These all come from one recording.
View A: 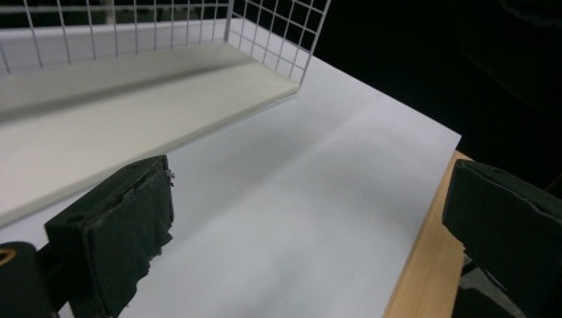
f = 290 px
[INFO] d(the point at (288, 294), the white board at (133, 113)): 21.4 cm
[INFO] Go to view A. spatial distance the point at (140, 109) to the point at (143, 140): 4.8 cm
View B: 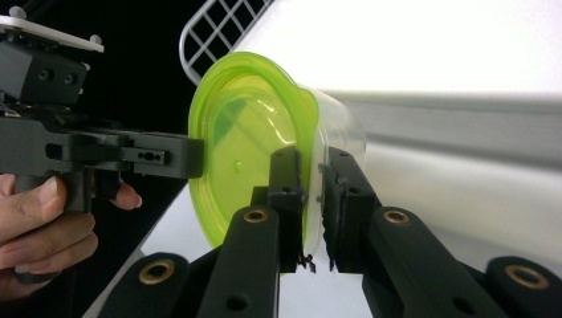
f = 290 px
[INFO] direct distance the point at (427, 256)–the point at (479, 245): 26.9 cm
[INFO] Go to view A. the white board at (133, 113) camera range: 27.3 cm
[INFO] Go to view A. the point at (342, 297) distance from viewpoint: 20.4 cm
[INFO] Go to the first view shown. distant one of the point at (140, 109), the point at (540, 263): the point at (140, 109)
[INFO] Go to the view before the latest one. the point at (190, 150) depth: 27.3 cm
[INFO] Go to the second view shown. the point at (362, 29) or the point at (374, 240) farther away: the point at (362, 29)
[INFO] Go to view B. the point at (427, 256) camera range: 5.7 cm
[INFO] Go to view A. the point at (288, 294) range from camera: 19.4 cm
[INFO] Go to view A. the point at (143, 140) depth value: 25.1 cm
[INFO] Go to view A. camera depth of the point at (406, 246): 25.8 cm
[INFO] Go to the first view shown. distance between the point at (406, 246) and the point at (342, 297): 9.0 cm
